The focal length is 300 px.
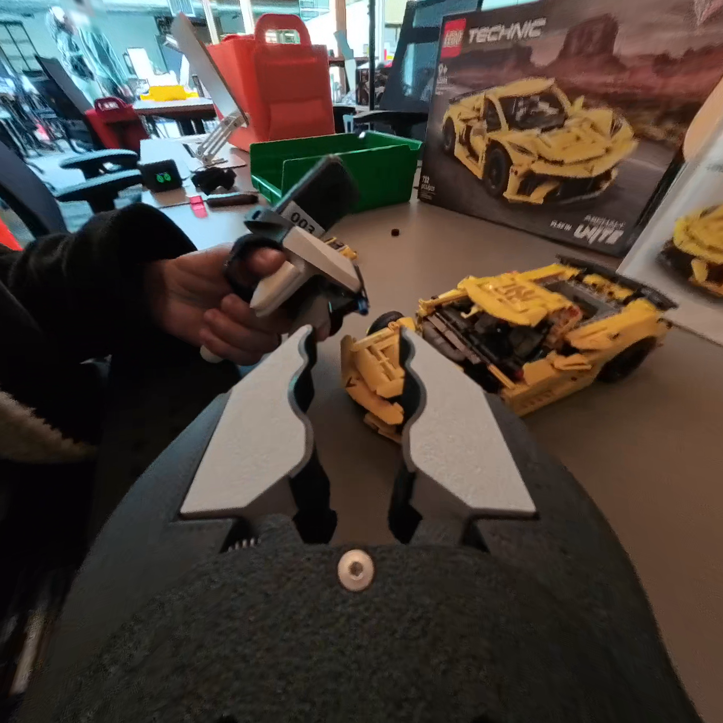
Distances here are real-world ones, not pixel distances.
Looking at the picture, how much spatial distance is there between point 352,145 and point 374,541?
2.654 ft

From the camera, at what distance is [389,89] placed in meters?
1.244

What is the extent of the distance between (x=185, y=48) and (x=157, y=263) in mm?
1061

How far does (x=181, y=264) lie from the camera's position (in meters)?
0.229

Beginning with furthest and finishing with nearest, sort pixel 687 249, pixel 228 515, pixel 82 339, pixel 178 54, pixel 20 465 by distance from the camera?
pixel 178 54 → pixel 687 249 → pixel 82 339 → pixel 20 465 → pixel 228 515

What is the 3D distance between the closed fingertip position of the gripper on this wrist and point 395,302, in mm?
219

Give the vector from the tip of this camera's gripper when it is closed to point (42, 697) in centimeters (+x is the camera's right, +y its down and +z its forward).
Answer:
(-4.2, 6.0, -11.2)

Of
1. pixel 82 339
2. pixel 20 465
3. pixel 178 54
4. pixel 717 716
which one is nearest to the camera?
pixel 717 716

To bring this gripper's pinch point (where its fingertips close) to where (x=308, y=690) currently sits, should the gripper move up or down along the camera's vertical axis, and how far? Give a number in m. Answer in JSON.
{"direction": "down", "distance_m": 0.057}

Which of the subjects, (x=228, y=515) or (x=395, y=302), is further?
(x=395, y=302)

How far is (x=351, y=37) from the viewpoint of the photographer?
4135mm

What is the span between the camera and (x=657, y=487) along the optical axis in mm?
195

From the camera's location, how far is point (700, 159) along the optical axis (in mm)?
285

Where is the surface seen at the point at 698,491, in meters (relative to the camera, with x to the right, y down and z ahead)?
(0.214, 0.082, 0.193)

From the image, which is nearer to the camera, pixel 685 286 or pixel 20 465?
pixel 20 465

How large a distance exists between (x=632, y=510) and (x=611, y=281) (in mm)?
203

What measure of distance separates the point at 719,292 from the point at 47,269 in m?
0.574

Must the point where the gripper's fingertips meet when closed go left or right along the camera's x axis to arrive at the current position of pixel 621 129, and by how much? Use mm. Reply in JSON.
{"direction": "right", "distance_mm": 321}

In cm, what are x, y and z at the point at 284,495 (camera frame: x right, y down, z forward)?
(-1.7, 3.0, 6.8)

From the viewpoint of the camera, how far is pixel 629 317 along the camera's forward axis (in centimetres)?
24.0

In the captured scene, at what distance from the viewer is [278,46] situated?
2.724 ft

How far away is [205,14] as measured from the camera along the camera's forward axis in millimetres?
4313

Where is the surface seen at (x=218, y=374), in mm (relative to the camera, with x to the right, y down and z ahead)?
(-118, 11, 250)

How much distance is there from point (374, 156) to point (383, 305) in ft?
1.166

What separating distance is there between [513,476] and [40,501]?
0.897 feet

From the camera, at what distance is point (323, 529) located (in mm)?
180

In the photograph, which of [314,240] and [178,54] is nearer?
[314,240]
